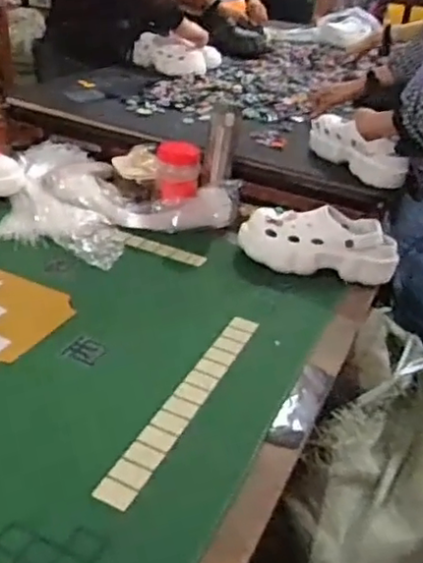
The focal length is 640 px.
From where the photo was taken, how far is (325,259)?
46.44 inches

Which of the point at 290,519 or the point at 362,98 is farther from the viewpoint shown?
the point at 362,98

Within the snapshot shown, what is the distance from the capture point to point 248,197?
4.720 ft

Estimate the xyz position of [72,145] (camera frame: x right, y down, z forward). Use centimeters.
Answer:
(-34.8, -33.8, 155.3)

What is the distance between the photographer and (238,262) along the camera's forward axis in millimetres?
1200

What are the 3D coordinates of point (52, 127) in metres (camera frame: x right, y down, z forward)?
(-0.414, -0.401, 1.611)

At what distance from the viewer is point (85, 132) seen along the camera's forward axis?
5.206 ft

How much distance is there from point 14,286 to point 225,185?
0.50 meters

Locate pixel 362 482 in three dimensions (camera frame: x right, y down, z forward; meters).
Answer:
(0.198, 0.263, 0.917)

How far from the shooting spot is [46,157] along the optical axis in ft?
4.94

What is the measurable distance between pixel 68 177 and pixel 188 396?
2.478 feet

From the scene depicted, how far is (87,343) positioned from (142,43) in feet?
5.04

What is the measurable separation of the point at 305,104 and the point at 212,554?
4.935 ft

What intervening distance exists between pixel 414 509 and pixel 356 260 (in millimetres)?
424

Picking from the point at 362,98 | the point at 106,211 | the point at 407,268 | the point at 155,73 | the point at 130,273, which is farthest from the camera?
the point at 155,73

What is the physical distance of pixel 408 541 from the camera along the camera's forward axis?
820mm

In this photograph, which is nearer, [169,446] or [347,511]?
[169,446]

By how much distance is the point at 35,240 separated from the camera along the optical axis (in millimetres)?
1159

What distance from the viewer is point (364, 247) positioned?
1177 mm

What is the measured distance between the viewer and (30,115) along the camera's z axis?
1628 mm

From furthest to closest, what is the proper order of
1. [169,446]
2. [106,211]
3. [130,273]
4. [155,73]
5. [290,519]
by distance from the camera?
[155,73], [106,211], [130,273], [290,519], [169,446]

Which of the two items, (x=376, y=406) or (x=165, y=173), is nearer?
(x=376, y=406)

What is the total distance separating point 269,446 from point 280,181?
79.2 cm
